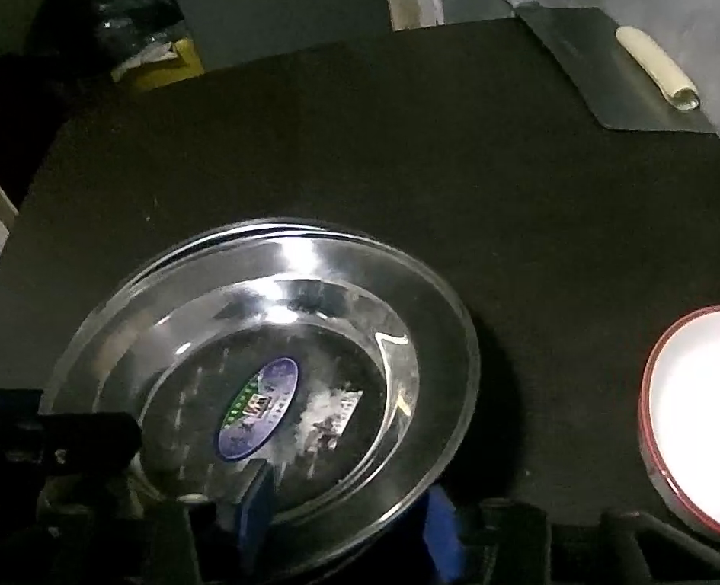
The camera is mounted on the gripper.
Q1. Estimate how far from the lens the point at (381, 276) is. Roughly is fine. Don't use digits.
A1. Twenty centimetres.

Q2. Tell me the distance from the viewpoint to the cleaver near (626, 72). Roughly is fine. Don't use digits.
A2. Thirty-three centimetres.

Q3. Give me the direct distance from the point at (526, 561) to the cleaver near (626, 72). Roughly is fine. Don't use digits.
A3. Thirty-six centimetres.

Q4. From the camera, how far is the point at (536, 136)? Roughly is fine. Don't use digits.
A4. Thirty-one centimetres.

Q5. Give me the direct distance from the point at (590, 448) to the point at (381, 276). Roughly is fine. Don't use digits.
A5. Ten centimetres.

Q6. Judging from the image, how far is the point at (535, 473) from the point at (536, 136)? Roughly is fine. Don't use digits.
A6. Twenty centimetres.

